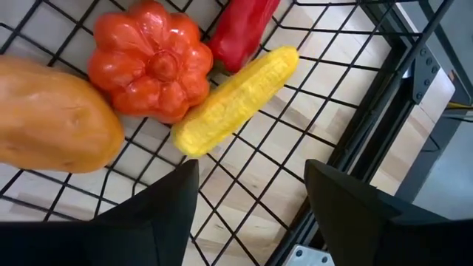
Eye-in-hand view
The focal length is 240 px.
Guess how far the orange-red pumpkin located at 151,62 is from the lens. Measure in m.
~0.145 metres
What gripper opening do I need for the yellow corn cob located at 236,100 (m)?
~0.035 metres
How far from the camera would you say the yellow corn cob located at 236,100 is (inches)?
~7.2 inches
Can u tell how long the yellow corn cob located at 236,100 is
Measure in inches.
~4.7 inches
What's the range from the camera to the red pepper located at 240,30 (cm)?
~18.6 centimetres
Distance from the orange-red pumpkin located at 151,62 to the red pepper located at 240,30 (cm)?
~7.8 centimetres
